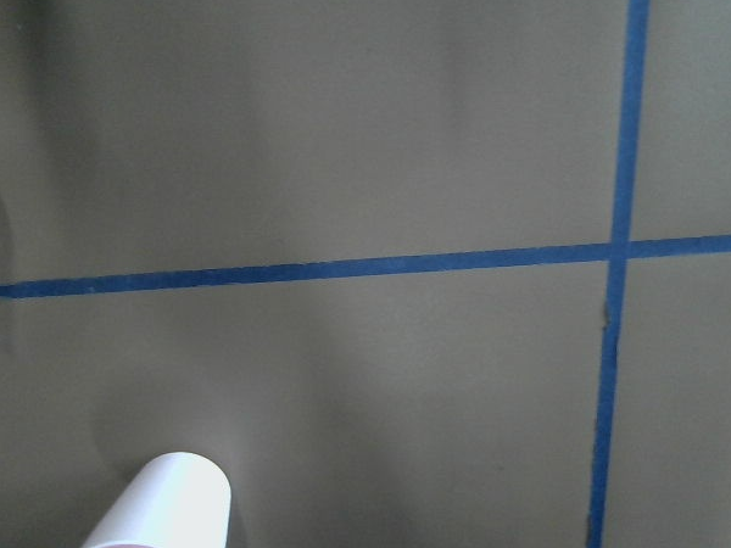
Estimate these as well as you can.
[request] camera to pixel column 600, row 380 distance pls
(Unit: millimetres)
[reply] Approximately 328 mm
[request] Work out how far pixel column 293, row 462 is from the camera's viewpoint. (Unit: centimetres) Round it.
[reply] Approximately 35 cm
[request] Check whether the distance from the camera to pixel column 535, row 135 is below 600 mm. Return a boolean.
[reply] True
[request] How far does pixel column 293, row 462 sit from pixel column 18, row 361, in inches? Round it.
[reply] Approximately 7 in
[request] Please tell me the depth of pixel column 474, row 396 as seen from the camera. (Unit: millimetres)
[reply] Approximately 331 mm
